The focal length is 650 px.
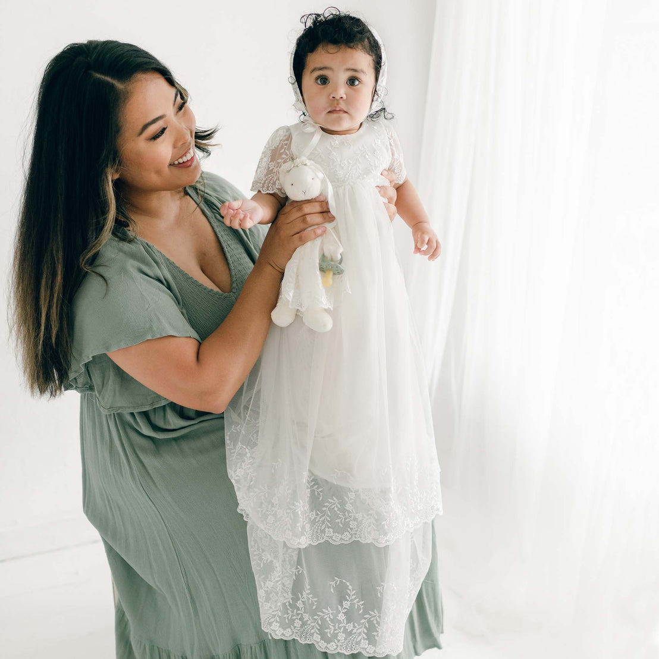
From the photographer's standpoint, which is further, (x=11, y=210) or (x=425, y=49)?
(x=425, y=49)

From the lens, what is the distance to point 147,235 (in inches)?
52.4

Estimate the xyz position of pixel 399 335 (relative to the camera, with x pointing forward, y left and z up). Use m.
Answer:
(1.19, -0.13, -0.01)

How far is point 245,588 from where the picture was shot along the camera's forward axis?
4.29 feet

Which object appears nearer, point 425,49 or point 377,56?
point 377,56

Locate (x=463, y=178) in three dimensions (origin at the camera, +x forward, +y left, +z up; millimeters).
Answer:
(2285, -472, 533)

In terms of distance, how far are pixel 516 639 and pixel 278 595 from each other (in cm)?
100

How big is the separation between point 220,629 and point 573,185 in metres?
1.41

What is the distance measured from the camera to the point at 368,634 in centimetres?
121

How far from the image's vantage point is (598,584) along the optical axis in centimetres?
170

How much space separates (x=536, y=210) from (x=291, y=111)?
989mm

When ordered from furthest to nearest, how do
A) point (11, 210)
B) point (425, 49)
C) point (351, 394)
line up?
point (425, 49) > point (11, 210) > point (351, 394)

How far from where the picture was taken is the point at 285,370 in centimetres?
118

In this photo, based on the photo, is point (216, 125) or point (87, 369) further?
point (216, 125)

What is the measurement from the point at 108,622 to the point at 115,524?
2.73ft

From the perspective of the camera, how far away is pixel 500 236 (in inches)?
82.9

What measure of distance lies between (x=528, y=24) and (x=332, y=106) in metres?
1.05

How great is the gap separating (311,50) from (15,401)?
1590 mm

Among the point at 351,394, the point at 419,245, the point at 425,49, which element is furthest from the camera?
the point at 425,49

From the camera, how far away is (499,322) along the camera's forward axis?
2168 mm

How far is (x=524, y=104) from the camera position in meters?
1.95

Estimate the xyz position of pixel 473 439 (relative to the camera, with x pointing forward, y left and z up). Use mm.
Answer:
(2326, -517, -395)

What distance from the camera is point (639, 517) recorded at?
1.58 m
